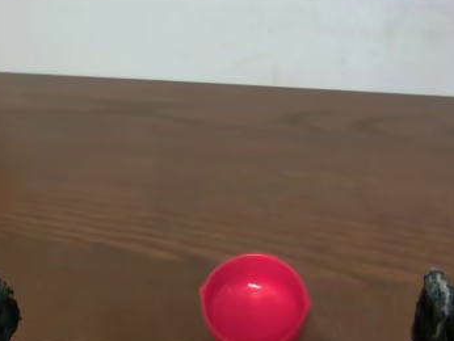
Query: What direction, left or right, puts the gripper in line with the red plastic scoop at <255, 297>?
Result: Right
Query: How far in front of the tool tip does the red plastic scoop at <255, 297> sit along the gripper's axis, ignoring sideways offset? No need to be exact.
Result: 6 in
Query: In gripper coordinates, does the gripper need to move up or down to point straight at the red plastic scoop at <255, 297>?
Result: Down
